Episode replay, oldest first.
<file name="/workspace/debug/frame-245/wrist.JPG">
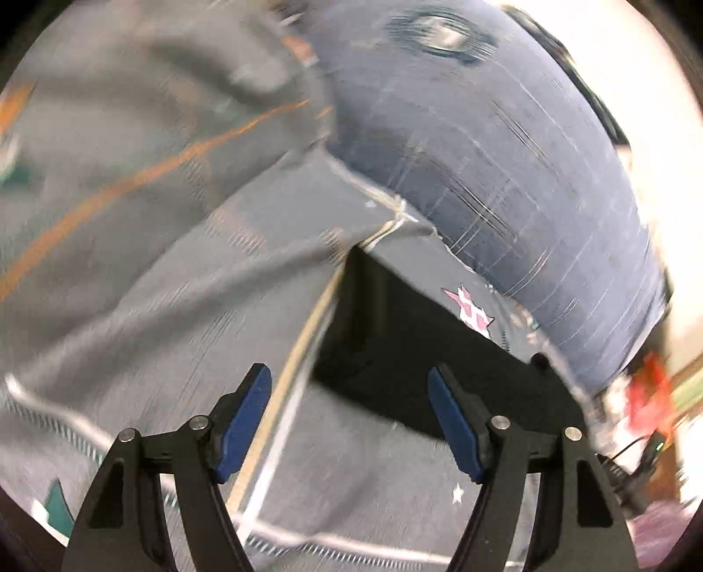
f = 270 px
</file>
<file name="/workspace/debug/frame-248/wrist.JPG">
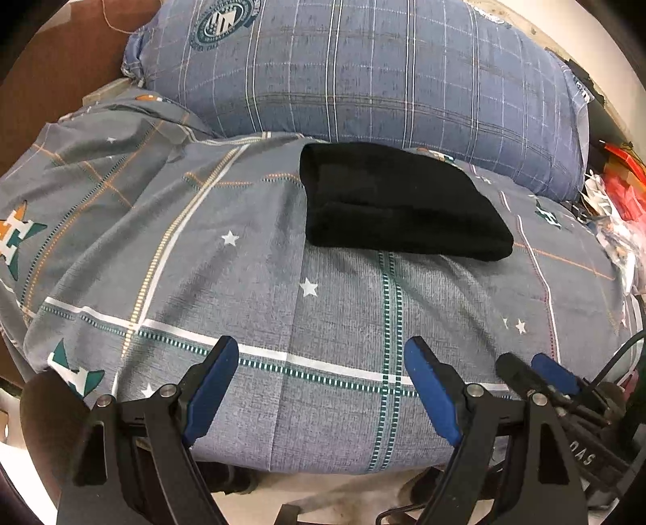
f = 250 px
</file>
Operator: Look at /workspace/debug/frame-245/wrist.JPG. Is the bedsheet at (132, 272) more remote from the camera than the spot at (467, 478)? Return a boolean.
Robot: False
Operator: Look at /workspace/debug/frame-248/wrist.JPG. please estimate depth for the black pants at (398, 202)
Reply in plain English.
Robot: Maybe 186 mm.
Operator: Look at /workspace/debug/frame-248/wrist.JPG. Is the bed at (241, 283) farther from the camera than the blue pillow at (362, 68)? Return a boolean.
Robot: False
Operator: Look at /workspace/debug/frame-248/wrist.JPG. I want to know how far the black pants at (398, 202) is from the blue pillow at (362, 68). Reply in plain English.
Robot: That's roughly 374 mm.
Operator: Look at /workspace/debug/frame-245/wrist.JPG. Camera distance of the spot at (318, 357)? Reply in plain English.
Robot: Looks like 170 mm.
